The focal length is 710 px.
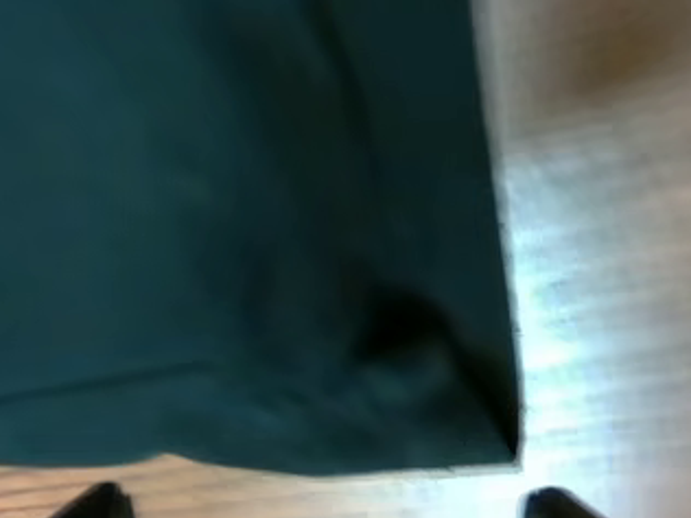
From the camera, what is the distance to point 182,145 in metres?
0.140

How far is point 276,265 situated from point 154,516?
0.322ft

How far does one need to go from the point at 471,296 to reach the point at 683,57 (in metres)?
0.058

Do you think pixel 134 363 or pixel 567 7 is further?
pixel 134 363

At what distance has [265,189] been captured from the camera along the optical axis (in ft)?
0.465

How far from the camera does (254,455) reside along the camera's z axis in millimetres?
179

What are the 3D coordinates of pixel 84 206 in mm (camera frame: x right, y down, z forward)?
(-56, -11, 151)

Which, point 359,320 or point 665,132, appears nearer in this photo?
point 665,132

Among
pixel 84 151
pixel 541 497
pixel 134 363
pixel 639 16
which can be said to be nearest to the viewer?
pixel 541 497

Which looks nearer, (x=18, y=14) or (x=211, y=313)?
(x=18, y=14)

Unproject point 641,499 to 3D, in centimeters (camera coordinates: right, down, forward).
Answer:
(7.0, 5.7, 16.8)

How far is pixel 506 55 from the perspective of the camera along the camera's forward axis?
0.123 meters

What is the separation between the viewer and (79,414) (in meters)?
0.181

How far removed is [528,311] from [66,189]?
10.0cm

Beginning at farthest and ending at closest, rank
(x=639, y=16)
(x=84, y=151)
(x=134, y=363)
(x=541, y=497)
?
(x=134, y=363) → (x=84, y=151) → (x=639, y=16) → (x=541, y=497)

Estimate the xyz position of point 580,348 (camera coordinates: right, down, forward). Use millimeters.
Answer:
(49, 19, 150)

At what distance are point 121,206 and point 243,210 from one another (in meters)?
0.027

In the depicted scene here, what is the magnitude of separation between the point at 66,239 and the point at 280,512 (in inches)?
3.65

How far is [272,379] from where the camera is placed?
0.161 metres

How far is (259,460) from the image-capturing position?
0.592ft

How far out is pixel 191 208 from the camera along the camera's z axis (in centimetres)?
14.7

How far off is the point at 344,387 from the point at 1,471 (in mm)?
114

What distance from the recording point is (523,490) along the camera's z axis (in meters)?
0.173
